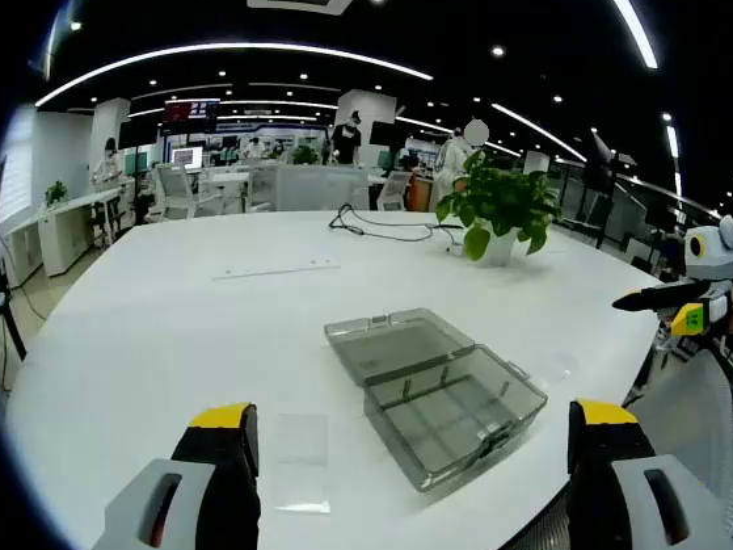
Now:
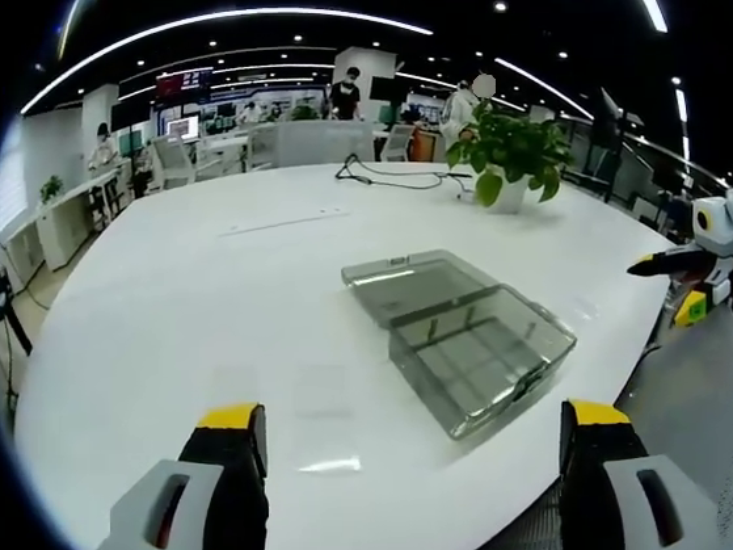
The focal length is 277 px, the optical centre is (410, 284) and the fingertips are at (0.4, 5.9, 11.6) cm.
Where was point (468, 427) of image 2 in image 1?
[435, 480]
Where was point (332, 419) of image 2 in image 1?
[308, 466]
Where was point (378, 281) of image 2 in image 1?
[358, 339]
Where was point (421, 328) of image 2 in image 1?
[396, 387]
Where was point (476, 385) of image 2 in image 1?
[446, 441]
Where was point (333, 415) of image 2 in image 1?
[310, 462]
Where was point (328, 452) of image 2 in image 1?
[302, 495]
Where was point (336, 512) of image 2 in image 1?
[306, 549]
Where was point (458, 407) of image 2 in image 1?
[422, 466]
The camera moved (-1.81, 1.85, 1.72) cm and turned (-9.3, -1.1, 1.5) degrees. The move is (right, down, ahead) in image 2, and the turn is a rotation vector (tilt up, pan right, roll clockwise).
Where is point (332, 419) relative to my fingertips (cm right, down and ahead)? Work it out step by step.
Same point in image 1: (308, 466)
Lens distortion: too large to triangulate
Estimated depth: about 20.0 cm
Right of the camera: about -6.4 cm
Down from the camera: about 11.0 cm
Offset = (right, down, depth) - fingertips = (-6.4, 11.0, 20.0) - (0.4, 5.9, 11.6) = (-6.8, 5.1, 8.4) cm
Between the fingers? no
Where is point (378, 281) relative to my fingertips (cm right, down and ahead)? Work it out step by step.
Same point in image 1: (358, 339)
Lens distortion: small
Corrected for the turn = (358, 339) rotated by (9.3, 1.1, -1.5) degrees = (365, 294)
Parallax in x = 365 - 378 = -13 px
Pixels from centre = 365 - 410 = -45 px
Depth = (focal length * move right - pixels from centre * move ahead) / parallax = (277 * (-1.81) - (-45) * 1.72) / (-13) = (-501.37 - (-77.4)) / (-13) = -423.97 / (-13) = 32.6 cm
Right of the camera = (x - centre x) * depth / focal length = (378 - 410) * 32.6 / 277 = -3.8 cm
Down from the camera = (y - centre y) * depth / focal length = (281 - 284) * 32.6 / 277 = -0.4 cm
Offset = (right, down, depth) - fingertips = (-3.8, -0.4, 32.6) - (0.4, 5.9, 11.6) = (-4.2, -6.3, 21.0) cm
Between the fingers? no
